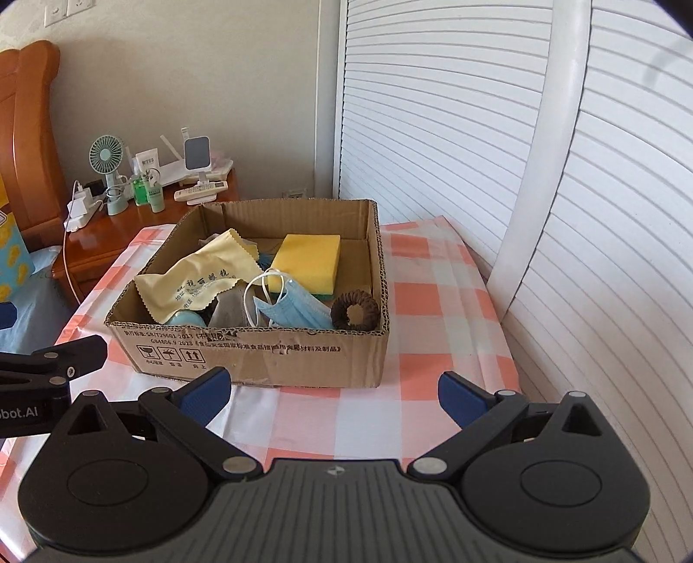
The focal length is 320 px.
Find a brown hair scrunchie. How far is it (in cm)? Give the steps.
Position in the image: (357, 298)
Endpoints: (331, 308), (380, 312)
Span in pixels = sqrt((380 - 331)^2 + (312 - 308)^2) = 49 px
Real span: about 4.4 cm
Depth = focal length * real span / span in pixels = 320 * 4.4 / 49 = 28.7 cm
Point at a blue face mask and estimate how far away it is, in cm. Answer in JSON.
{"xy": [297, 309], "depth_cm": 25.1}
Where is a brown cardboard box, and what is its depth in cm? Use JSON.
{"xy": [258, 356], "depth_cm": 25.2}
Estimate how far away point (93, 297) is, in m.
0.37
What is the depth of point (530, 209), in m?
0.31
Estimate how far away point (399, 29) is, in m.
0.48
